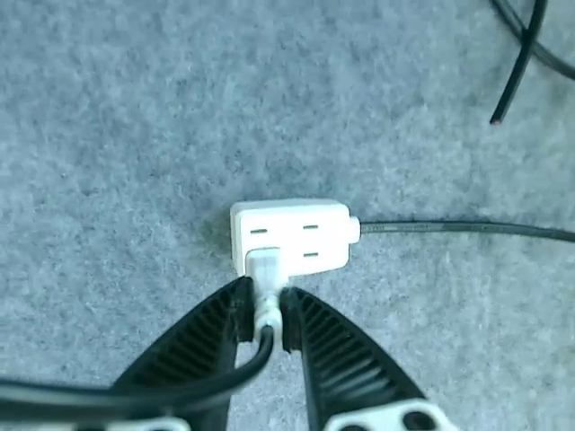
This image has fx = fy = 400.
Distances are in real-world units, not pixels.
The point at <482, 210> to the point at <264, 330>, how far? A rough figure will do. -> 6 inches
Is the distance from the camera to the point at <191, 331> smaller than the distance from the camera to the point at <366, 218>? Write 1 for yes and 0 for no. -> 1
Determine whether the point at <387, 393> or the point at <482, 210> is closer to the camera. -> the point at <387, 393>
